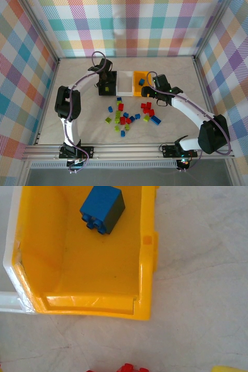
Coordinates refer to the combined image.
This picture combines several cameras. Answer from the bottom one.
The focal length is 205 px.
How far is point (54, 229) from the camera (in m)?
0.229
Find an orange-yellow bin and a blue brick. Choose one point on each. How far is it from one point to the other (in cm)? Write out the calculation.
Orange-yellow bin: at (146, 253), depth: about 15.1 cm
Blue brick: at (101, 206), depth: about 21.3 cm
Difference across the image: about 7.3 cm
Depth difference = 21.3 - 15.1 = 6.2 cm
Total distance = sqrt(difference across the image^2 + depth difference^2) = sqrt(7.3^2 + 6.2^2) = 9.6 cm
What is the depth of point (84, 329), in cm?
23.6
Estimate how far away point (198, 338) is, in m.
0.203
